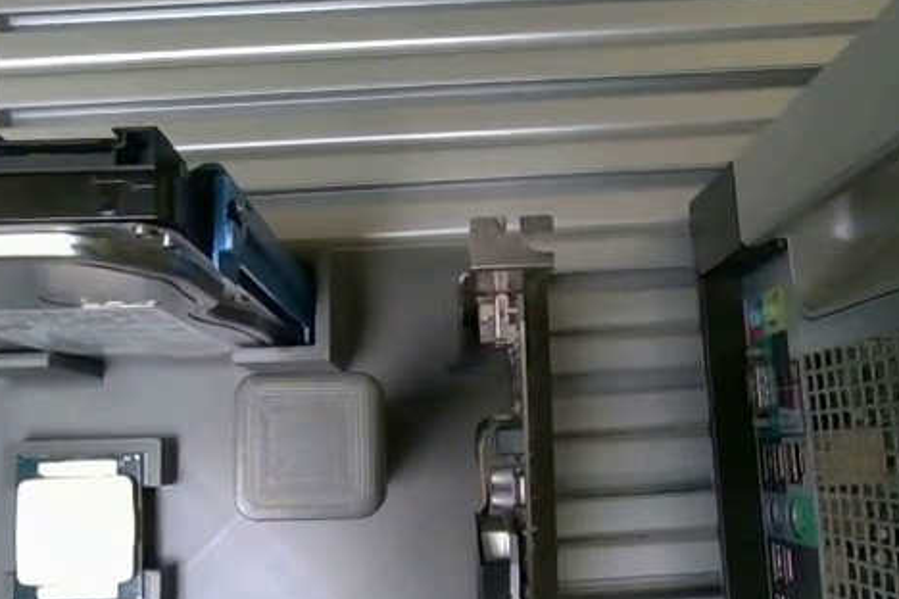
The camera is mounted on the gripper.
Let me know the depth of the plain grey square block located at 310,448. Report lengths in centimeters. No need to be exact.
15 cm
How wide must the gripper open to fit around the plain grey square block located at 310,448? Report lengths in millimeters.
29 mm
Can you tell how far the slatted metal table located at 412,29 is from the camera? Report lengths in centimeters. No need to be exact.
31 cm
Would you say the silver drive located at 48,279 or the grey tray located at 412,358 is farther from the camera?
The grey tray
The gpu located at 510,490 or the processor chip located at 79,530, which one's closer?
The gpu
